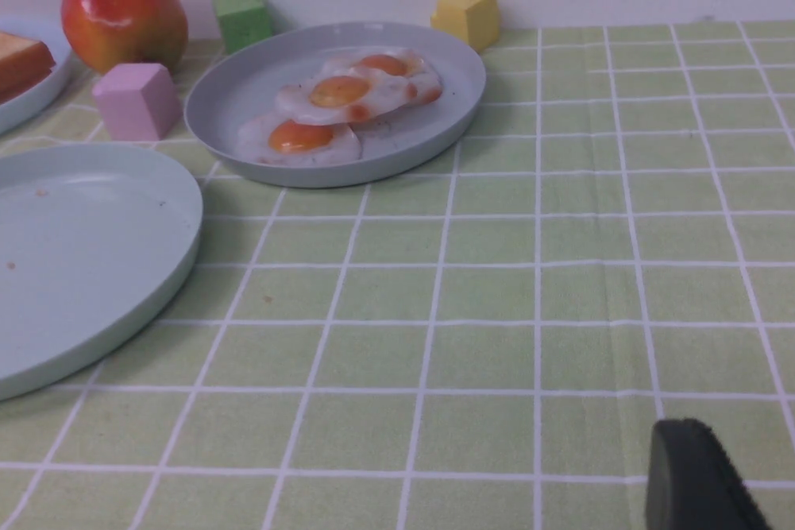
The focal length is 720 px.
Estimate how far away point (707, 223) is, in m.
0.357
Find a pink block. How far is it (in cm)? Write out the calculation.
Pixel: (133, 92)
Opposite edges: (124, 63), (151, 140)
Apparent size = sqrt((151 - 124)^2 + (140 - 63)^2) = 82 px
Real size ≈ 5.0 cm
Distance = focal length * real size / apparent size = 720 * 5.0 / 82 = 43.9 cm
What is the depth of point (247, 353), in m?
0.317
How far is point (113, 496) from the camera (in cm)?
26.9
